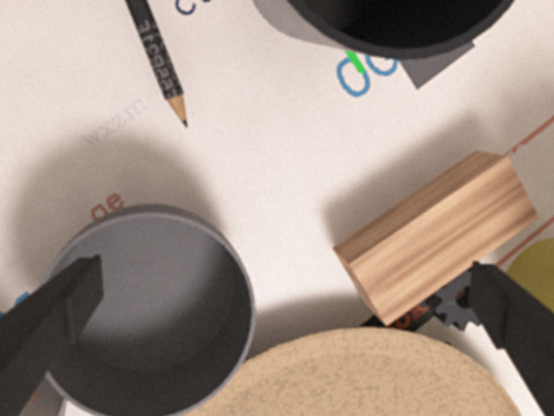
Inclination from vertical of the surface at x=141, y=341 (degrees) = 90 degrees
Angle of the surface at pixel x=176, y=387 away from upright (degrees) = 5 degrees
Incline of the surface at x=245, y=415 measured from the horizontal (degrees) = 0 degrees
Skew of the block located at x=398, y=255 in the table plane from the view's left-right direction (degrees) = 31 degrees
